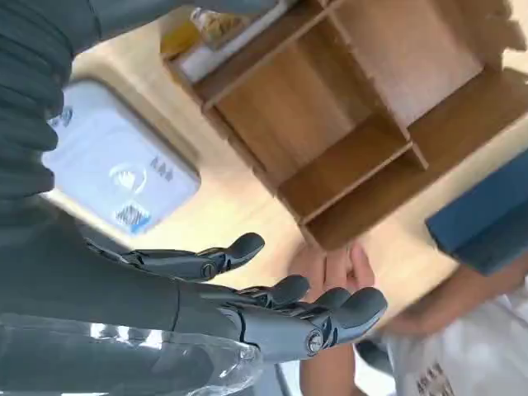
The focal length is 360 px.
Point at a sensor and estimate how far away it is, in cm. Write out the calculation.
Position in the image: (116, 177)
Edges: (72, 200), (145, 124)
Size in pixels = √((145 − 72)² + (200 − 124)²) = 105 px
True size ≈ 8.3 cm
Distance = focal length × true size / size in pixels = 360 × 8.3 / 105 = 28.5 cm
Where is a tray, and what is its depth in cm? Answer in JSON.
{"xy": [355, 124], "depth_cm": 31.9}
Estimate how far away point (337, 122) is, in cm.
31.5
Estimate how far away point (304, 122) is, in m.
0.307
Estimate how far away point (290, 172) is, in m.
0.317
